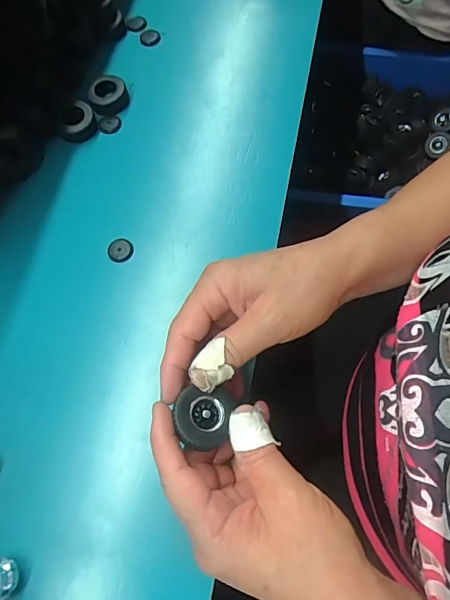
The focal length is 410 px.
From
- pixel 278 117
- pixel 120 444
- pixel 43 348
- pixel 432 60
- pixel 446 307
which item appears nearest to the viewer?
pixel 446 307

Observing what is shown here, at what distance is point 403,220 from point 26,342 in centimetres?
29.9

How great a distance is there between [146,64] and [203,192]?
0.190 m

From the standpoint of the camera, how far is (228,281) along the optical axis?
0.796 feet

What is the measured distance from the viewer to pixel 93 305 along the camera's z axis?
34.3cm

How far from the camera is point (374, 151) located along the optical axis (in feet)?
2.031

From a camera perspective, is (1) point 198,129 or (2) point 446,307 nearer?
(2) point 446,307

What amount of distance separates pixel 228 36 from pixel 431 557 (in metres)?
0.505

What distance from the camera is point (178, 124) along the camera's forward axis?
1.347ft

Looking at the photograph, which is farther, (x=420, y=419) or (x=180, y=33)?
(x=180, y=33)

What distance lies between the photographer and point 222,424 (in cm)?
23.7

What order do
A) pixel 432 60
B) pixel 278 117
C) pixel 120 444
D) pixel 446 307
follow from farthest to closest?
pixel 432 60, pixel 278 117, pixel 120 444, pixel 446 307

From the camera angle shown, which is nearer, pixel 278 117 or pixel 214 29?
pixel 278 117

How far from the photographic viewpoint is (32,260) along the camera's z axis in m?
0.371

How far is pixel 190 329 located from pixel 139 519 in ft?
0.445

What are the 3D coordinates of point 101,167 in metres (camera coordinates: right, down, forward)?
(-0.119, -0.128, 0.399)

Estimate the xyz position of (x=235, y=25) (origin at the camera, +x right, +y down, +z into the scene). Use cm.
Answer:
(1.3, -31.3, 47.2)

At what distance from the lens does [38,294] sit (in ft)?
1.158

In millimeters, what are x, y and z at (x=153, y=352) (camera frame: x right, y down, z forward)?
(-55, 40, 318)

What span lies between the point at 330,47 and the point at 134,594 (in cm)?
79.7

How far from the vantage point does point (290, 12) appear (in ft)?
1.471

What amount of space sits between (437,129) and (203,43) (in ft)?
1.206

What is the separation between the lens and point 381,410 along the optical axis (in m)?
0.298
